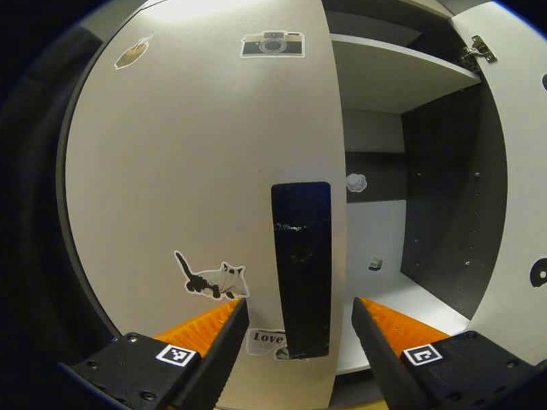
depth of the shelf near 396,76 (cm) = 22
the surface at 135,142 vs the surface at 432,137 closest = surface at 135,142
spatial distance the surface at 299,369 to the shelf near 396,76 (cm) = 44
camera depth of the surface at 299,369 (cm) = 17
the surface at 261,294 depth from viewpoint (cm) = 15
sensor-to-surface at 366,143 distance (cm) = 42
the surface at 251,72 z distance from camera (cm) = 13
distance the surface at 135,142 to the surface at 261,294 (cm) = 16
